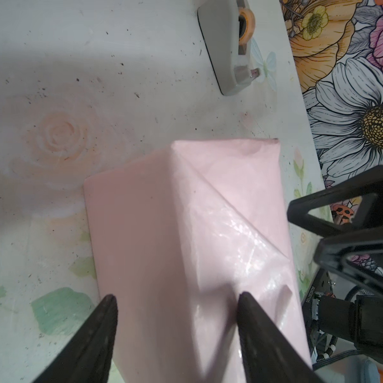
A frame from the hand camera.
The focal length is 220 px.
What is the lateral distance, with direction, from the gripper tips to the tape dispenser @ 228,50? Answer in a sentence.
It's 0.072m to the right.

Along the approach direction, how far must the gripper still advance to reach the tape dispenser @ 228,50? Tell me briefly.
Around 0.274m forward.

